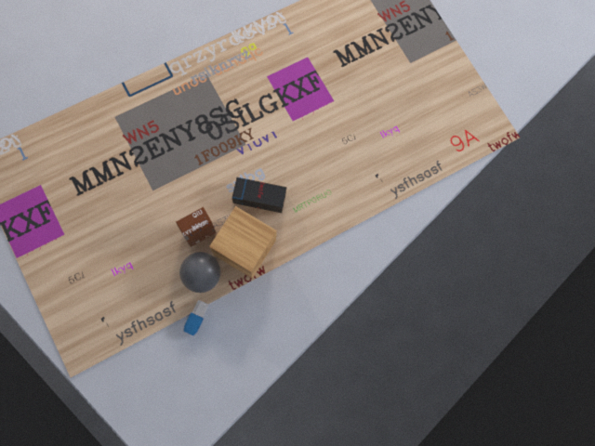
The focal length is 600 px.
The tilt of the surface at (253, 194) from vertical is 90°.
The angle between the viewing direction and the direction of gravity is 13°.
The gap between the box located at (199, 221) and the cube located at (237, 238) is 0.01 m.
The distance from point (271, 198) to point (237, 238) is 0.07 m.
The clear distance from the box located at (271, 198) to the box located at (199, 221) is 0.03 m.
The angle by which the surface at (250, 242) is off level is 0°.
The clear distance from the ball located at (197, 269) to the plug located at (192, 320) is 0.01 m.
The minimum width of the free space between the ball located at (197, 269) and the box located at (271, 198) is 0.07 m.
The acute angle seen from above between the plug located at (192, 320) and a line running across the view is 66°.
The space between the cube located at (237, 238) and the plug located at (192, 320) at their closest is 0.05 m.
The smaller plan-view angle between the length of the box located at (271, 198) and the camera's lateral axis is 11°.
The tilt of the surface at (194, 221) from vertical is 90°.
